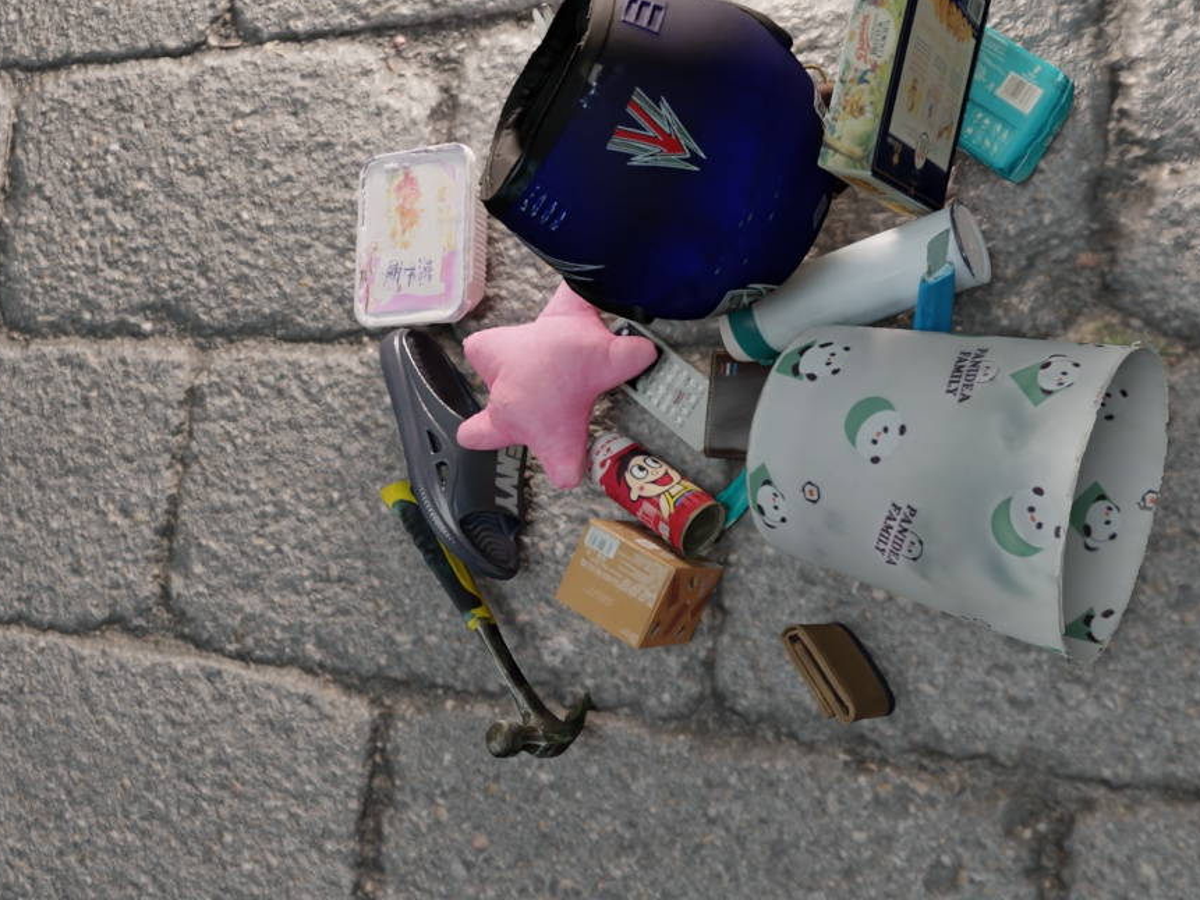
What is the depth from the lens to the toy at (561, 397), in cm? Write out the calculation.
Edges: (569, 286), (468, 449)
True span across the view ≈ 17.2 cm
Span in the image = √((569 − 468)² + (449 − 286)²) = 192 px
Focal length ≈ 1280 px
Depth = focal length × true span / span in the image = 1280 × 17.2 / 192 = 114.7 cm
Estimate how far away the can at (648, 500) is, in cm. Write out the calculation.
Edges: (591, 434), (719, 538)
True span across the view ≈ 14.4 cm
Span in the image = √((719 − 591)² + (538 − 434)²) = 165 px
Depth = focal length × true span / span in the image = 1280 × 14.4 / 165 = 111.7 cm
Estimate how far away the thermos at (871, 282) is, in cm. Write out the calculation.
Edges: (720, 333), (984, 238)
True span across the view ≈ 22.5 cm
Span in the image = √((984 − 720)² + (333 − 238)²) = 281 px
Depth = focal length × true span / span in the image = 1280 × 22.5 / 281 = 102.5 cm
